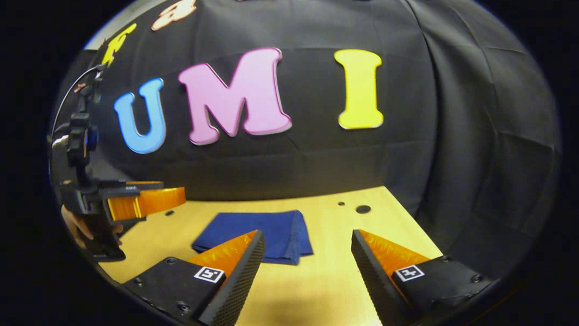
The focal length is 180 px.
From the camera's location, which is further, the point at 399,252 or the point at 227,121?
the point at 227,121

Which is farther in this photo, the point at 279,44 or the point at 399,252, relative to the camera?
the point at 279,44

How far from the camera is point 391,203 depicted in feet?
1.726

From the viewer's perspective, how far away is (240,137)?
54.5 cm

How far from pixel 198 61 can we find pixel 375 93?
617mm

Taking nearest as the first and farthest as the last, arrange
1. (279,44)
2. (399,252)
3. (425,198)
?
(399,252)
(279,44)
(425,198)

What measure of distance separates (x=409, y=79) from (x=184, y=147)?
0.875 metres

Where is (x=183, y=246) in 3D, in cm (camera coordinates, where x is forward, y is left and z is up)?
(45.5, 37.2, -32.8)

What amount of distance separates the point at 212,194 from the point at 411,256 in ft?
2.545

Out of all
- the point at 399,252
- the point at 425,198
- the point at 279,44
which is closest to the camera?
the point at 399,252

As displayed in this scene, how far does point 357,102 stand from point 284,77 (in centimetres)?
24.6

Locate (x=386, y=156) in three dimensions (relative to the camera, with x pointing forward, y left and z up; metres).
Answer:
(0.570, -0.355, 0.024)

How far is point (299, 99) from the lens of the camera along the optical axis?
49.4cm

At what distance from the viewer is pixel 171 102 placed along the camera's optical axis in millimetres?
493

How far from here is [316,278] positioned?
31.6 cm

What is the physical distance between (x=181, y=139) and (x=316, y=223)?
0.575 meters

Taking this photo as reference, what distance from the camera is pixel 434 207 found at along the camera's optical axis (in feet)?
1.801

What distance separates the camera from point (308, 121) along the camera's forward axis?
1.709 feet

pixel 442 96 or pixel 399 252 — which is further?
pixel 442 96

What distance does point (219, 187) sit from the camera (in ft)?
2.238

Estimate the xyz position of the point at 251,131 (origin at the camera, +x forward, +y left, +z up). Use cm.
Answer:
(53.4, 12.1, 11.2)

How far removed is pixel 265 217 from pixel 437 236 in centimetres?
76.0

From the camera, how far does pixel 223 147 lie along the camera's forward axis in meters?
0.560
